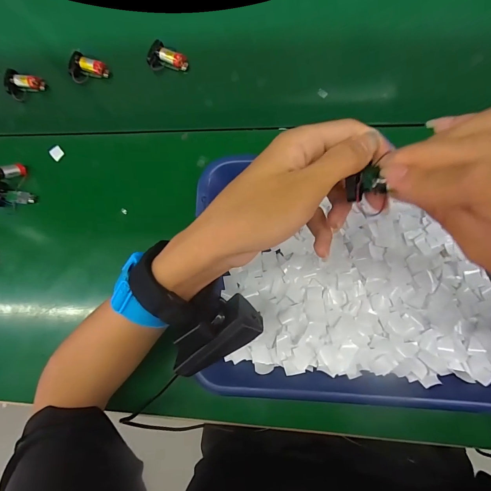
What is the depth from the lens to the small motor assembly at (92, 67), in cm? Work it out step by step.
Edge pixels: (68, 71), (110, 71)
True size across the line of sight ~ 5.8 cm
Size in the image = 110 - 68 = 42 px
Focal length ~ 310 px
Depth = focal length * true size / size in the image = 310 * 5.8 / 42 = 42.8 cm
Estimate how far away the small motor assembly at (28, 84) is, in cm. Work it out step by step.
Edge pixels: (3, 76), (48, 89)
True size across the line of sight ~ 6.5 cm
Size in the image = sqrt((48 - 3)**2 + (89 - 76)**2) = 47 px
Depth = focal length * true size / size in the image = 310 * 6.5 / 47 = 42.9 cm
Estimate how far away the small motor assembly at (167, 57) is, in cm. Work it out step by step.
Edge pixels: (149, 49), (187, 71)
True size across the line of sight ~ 5.9 cm
Size in the image = sqrt((187 - 149)**2 + (71 - 49)**2) = 44 px
Depth = focal length * true size / size in the image = 310 * 5.9 / 44 = 41.6 cm
